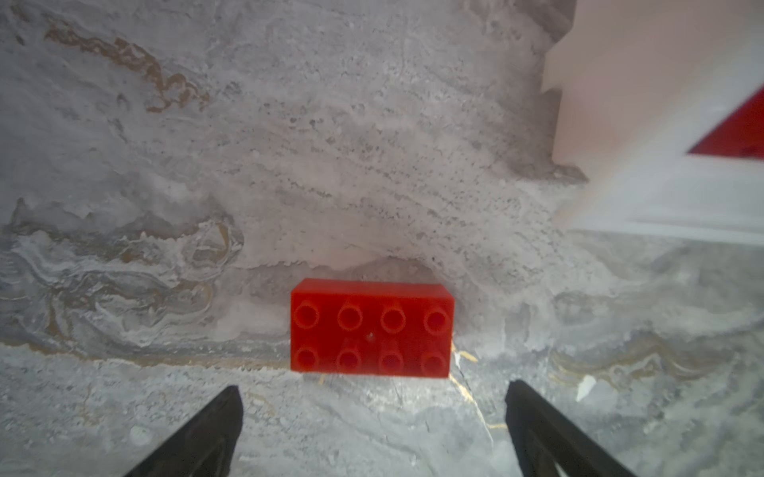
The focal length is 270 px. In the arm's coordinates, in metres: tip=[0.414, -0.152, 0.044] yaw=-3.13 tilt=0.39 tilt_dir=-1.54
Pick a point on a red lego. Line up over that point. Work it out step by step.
Red lego: pixel (364, 326)
Where the gripper would land: (372, 379)
Error right in the picture ~ -0.003 m
Error up in the picture ~ 0.020 m
Picture right, in the arm's axes = (cos(yaw), sin(yaw)) = (cos(-3.13), sin(-3.13)) = (-1.000, -0.012)
Picture up, in the arm's axes = (-sin(yaw), cos(yaw)) = (0.012, -1.000)
Move = error right * picture right + error up * picture up = -0.003 * (-1.000, -0.012) + 0.020 * (0.012, -1.000) = (0.003, -0.020) m
Goal = tip + move = (0.414, -0.152) + (0.003, -0.020) = (0.417, -0.172) m
Distance to move = sqrt(0.003**2 + (-0.020)**2) = 0.02022 m
Lined up already (within 0.02 m)? 0.02022 >= 0.02, so no
